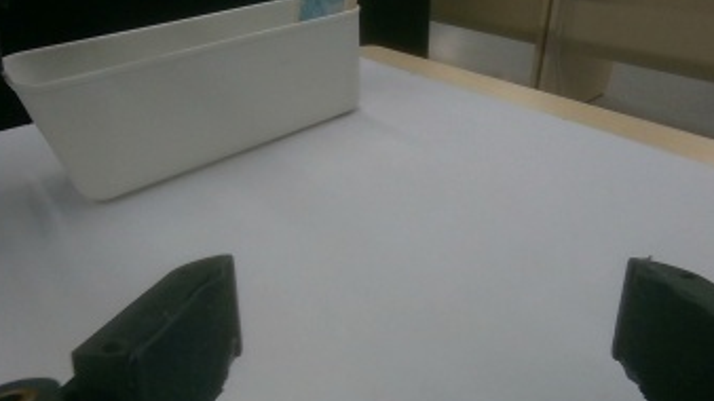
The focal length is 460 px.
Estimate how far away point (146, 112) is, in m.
0.337
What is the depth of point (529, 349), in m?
0.230
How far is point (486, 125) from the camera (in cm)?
43.1
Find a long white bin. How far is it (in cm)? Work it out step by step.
Position in the image: (148, 100)
Edge pixels: (40, 130), (357, 66)
Apparent span = √((357 − 40)² + (130 − 66)²) = 323 px
Real span ≈ 25.7 cm
Distance = focal length × real span ÷ apparent span = 460 × 25.7 ÷ 323 = 36.6 cm
